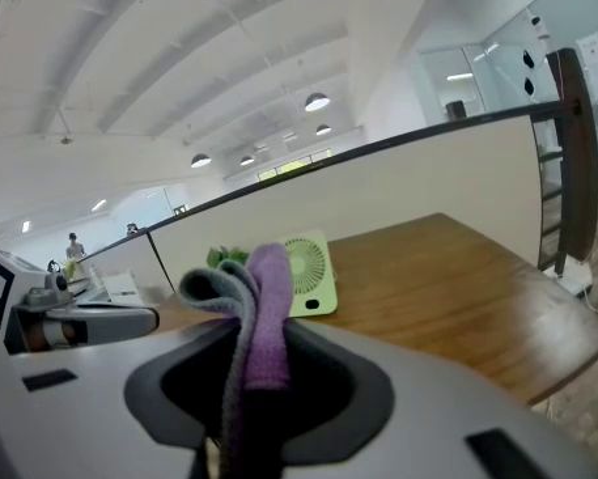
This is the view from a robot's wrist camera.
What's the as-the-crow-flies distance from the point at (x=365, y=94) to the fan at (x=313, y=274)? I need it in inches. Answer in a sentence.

The distance separating the point at (x=365, y=94) and the fan at (x=313, y=274) is roughly 196.0 in.

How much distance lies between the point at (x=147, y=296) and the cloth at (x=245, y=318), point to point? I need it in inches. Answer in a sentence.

The 3D distance between the point at (x=147, y=296) and the cloth at (x=245, y=318) comes to 52.9 in.

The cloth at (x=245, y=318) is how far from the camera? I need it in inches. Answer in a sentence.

Along the camera's viewing axis, the cloth at (x=245, y=318) is 3.8 in out.

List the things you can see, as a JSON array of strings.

["purple cloth", "grey cloth", "small fan", "green plant", "wooden table", "partition", "hanging lamps", "figurine", "black and grey gripper"]

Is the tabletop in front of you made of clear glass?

No, it's brown wood.

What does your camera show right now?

Your gripper is holding up purple and grey fabric in front of a wooden table with a small pale green fan on it, in a white, open office-like room with hanging lamps.

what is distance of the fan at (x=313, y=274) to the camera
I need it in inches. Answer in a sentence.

The depth of the fan at (x=313, y=274) is 14.9 in.

